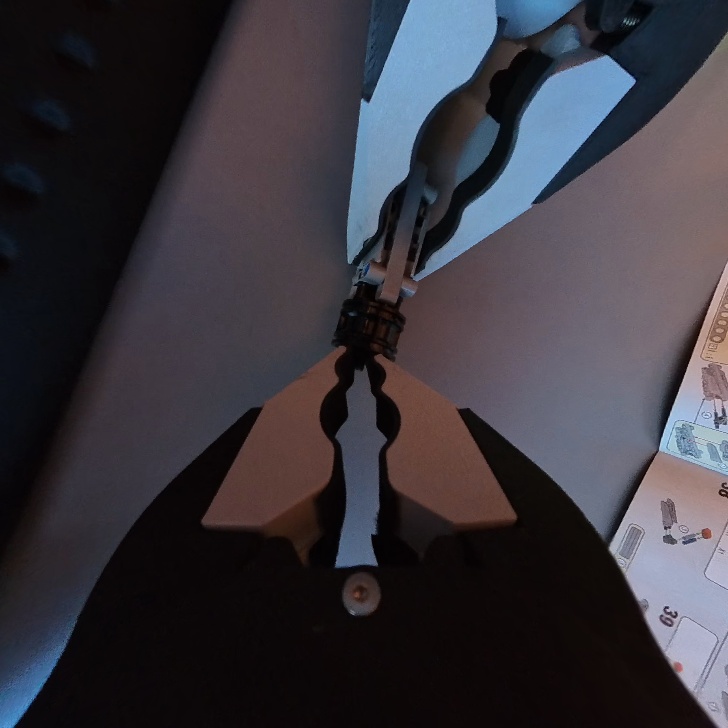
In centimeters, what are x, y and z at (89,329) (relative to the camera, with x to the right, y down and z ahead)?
(-10.2, -1.3, 12.3)

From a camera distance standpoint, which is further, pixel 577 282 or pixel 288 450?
pixel 577 282

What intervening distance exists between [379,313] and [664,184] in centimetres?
24.6

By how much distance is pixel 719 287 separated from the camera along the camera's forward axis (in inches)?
10.33

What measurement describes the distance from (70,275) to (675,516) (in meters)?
0.381

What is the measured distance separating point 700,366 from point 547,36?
0.831 ft

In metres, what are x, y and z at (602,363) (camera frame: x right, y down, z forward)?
(0.171, 0.000, 0.232)

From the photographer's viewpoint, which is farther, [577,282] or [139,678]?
[577,282]

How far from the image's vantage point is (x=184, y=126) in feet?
0.429

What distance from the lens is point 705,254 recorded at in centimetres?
25.4

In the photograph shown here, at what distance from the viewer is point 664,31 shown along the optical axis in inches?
3.48

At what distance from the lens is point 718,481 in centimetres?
23.9

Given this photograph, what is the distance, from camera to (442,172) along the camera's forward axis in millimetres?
170

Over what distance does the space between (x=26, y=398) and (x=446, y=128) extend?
0.212m

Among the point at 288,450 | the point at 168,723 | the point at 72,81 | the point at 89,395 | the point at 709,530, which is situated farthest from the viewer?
the point at 709,530

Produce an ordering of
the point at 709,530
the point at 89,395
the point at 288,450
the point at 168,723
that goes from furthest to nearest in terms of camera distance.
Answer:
1. the point at 709,530
2. the point at 89,395
3. the point at 288,450
4. the point at 168,723

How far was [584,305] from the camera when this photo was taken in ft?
0.716

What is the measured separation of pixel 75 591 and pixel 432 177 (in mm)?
250

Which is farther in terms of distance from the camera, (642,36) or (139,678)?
(642,36)

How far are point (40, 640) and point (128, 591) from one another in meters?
0.148

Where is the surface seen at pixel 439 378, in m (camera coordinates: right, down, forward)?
(0.044, 0.008, 0.188)

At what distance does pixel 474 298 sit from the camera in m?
0.188

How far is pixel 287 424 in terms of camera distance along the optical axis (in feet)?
0.286
